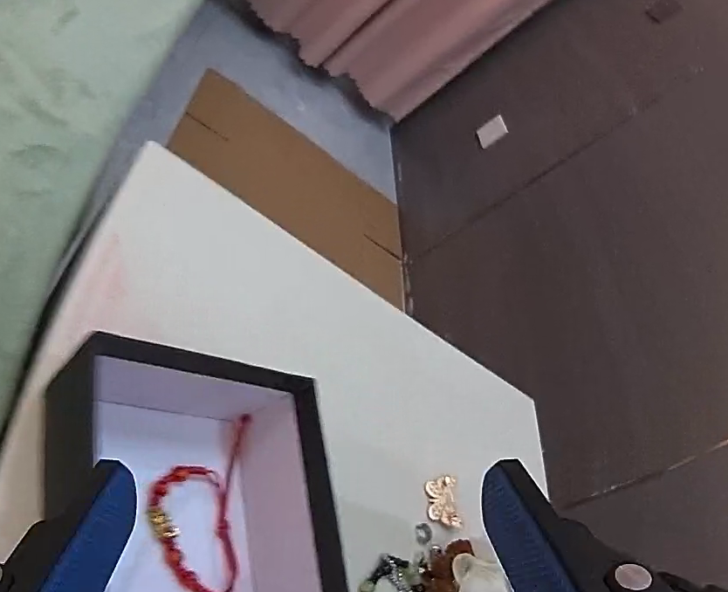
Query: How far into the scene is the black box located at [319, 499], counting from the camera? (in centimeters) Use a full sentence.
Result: The camera is separated from the black box located at [319, 499] by 21.5 cm.
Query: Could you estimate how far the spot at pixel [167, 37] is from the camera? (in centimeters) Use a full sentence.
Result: The camera is separated from the spot at pixel [167, 37] by 41.5 cm.
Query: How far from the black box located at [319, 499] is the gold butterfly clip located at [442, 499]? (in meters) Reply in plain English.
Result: Straight-line distance, the gold butterfly clip located at [442, 499] to the black box located at [319, 499]: 0.171 m.
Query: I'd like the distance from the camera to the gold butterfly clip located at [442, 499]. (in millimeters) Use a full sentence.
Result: Seen from the camera, the gold butterfly clip located at [442, 499] lies at a depth of 357 mm.
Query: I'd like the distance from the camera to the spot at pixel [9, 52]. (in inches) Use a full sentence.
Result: From the viewpoint of this photo, the spot at pixel [9, 52] is 10.1 in away.
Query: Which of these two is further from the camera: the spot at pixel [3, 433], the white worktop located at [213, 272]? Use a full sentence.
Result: Between the spot at pixel [3, 433] and the white worktop located at [213, 272], the more distant from the lens is the white worktop located at [213, 272].
